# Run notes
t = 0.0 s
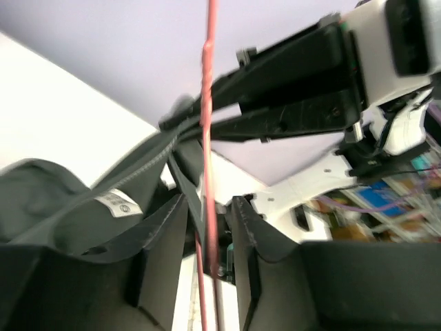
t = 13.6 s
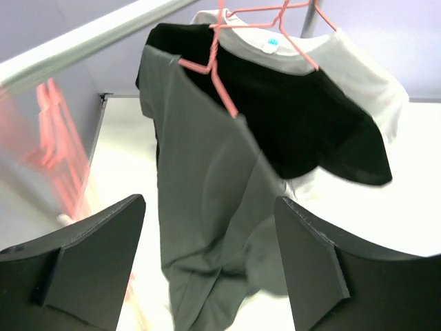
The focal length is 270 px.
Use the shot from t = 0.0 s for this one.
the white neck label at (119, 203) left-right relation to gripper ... Left
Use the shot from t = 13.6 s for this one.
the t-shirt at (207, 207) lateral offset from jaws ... Left 1.3 centimetres
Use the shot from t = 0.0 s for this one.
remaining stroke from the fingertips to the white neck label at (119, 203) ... 1.7 centimetres
